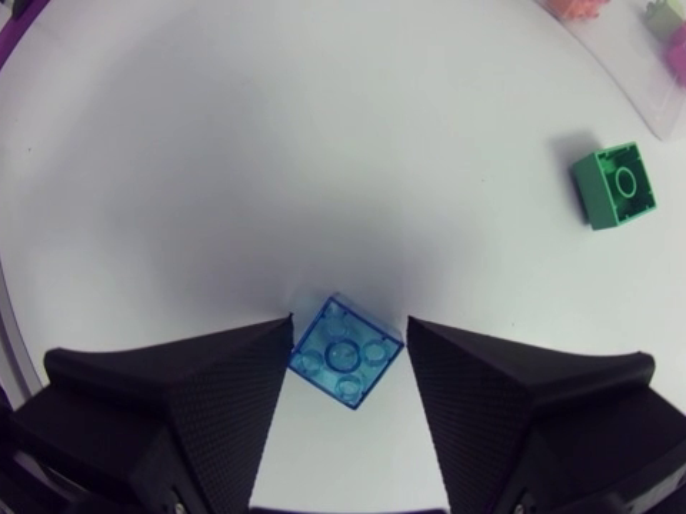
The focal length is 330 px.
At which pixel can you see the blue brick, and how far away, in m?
[345,351], 0.115 m

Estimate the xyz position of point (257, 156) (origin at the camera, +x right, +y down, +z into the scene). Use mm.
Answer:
(-38, -44, 134)

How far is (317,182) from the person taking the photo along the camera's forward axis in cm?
13.1

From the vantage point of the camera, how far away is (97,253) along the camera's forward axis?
0.474 ft

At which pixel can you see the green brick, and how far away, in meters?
(616,186), 0.097 meters

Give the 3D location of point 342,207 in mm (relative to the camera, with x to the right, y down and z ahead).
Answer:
(0, -20, 130)

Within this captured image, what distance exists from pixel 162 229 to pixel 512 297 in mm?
161

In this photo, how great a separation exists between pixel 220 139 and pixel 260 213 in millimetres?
43

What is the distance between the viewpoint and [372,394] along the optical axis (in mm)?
127

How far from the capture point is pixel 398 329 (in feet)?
0.414

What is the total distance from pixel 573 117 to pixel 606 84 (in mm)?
42

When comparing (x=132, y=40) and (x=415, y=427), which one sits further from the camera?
(x=132, y=40)

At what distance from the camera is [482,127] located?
0.124m

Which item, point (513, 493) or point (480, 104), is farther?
point (480, 104)

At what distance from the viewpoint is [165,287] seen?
138 millimetres

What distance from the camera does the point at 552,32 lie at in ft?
0.391

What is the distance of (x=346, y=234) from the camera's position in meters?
0.129

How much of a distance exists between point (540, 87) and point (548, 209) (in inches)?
2.43

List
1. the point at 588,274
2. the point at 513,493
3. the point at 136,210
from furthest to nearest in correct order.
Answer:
the point at 136,210
the point at 588,274
the point at 513,493
